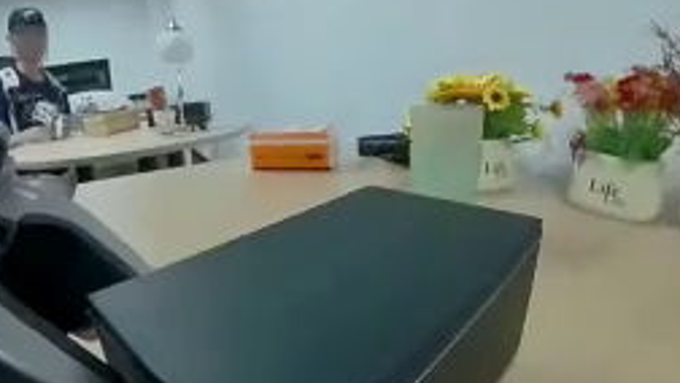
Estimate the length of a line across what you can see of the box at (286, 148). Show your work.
Actual size ≈ 15.9 cm
Opposite edges: (249, 148), (335, 148)
Apparent size = 335 − 249 = 86 px
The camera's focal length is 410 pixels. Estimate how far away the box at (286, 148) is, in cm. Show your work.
Distance = focal length × actual size / apparent size = 410 × 15.9 / 86 = 75.8 cm
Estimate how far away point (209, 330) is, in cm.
14.1
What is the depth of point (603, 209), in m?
0.429
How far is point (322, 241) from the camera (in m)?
0.199
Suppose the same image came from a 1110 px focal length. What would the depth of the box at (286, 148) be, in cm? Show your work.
Distance = focal length × actual size / apparent size = 1110 × 15.9 / 86 = 205.2 cm
